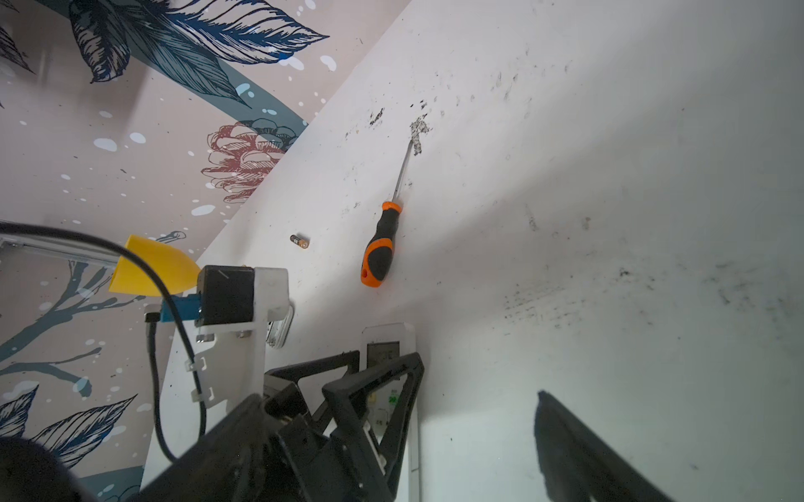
(1) Suppose you list the objects from nearest to farthest relative to the camera. Is the batteries located at column 300, row 242 listed earlier than the orange-and-black screwdriver located at column 378, row 256?
Solution: No
(2) If pixel size alone were used to judge real size, would that method overestimate or underestimate the batteries located at column 300, row 242 relative to the orange-and-black screwdriver located at column 378, row 256?
Solution: Underestimate
